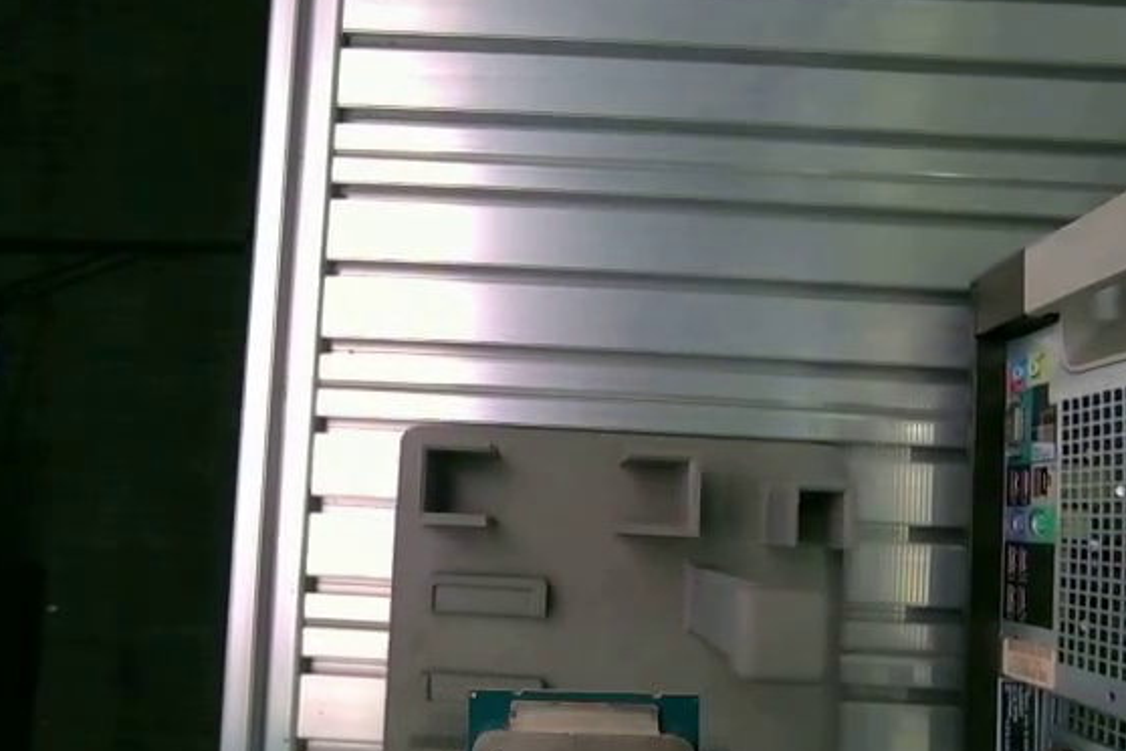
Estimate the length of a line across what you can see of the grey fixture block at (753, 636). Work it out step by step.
Actual size ≈ 2.9 cm
Endpoints: (746, 676), (763, 585)
Size in pixels = √((763 − 746)² + (676 − 585)²) = 93 px
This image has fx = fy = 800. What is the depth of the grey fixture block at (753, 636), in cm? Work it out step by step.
Distance = focal length × actual size ÷ size in pixels = 800 × 2.9 ÷ 93 = 24.9 cm
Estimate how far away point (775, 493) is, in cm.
36.7
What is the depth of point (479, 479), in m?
0.392
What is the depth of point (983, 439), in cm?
37.7
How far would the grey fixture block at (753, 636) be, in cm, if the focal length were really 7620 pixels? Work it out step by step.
Distance = focal length × actual size ÷ size in pixels = 7620 × 2.9 ÷ 93 = 237.6 cm
